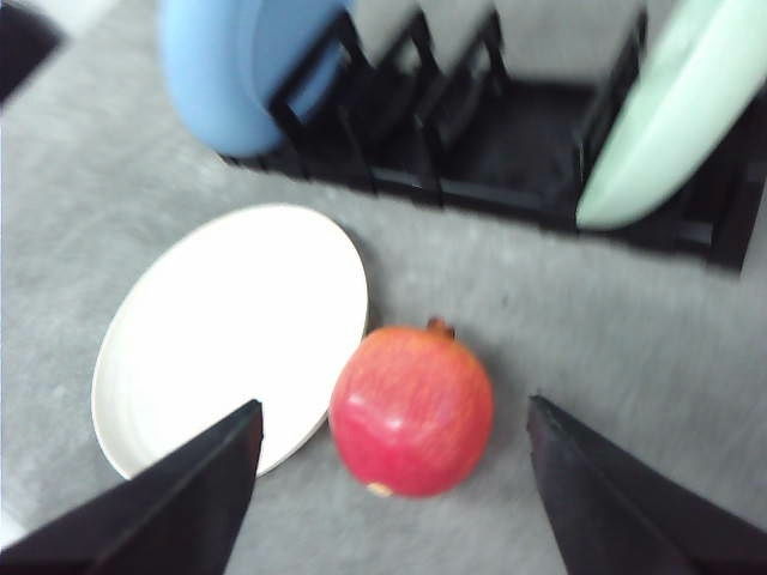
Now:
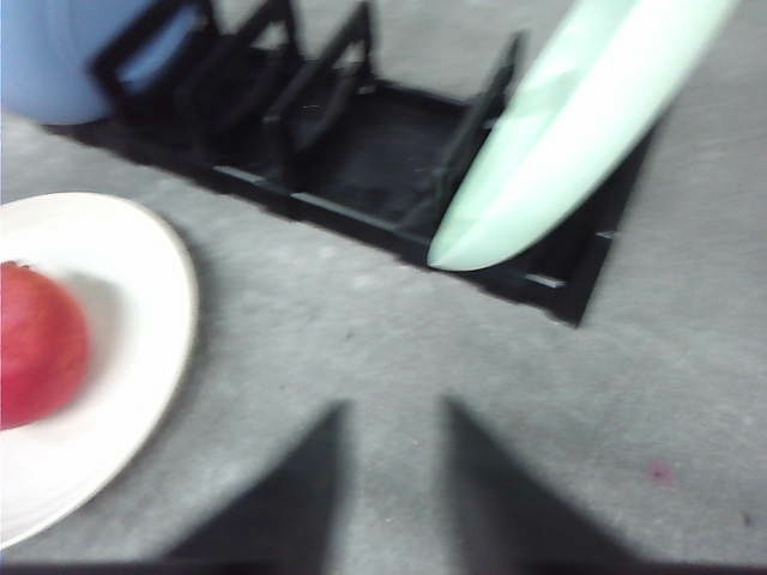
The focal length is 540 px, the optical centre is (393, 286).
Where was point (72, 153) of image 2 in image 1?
[254, 180]
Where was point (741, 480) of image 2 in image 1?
out of view
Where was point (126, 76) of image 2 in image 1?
[293, 106]
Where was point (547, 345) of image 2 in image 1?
[705, 295]
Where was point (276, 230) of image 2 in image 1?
[427, 220]
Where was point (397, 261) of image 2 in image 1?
[542, 233]
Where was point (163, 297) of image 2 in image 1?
[339, 286]
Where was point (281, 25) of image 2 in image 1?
[417, 44]
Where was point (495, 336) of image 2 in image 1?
[649, 291]
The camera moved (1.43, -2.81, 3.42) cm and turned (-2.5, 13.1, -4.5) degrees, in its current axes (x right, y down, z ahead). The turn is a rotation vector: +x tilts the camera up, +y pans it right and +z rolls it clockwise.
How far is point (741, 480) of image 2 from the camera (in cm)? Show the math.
Same point in image 1: out of view, so can't triangulate
Estimated depth ≈ 23.4 cm
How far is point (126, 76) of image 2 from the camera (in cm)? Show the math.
Same point in image 1: (293, 106)
Lens distortion: small
Without the rotation = (293, 106) rotated by (2.5, -13.1, 4.5) degrees = (172, 52)
Disparity in x = 172 - 126 = 46 px
Pixels from centre = 172 - 393 = -221 px
Depth = (focal length × move right - pixels from centre × move ahead) / disparity = (540 × 1.43 - (-221) × 3.42) / 46 = (772.2 - (-755.82)) / 46 = 1528.02 / 46 = 33.2 cm
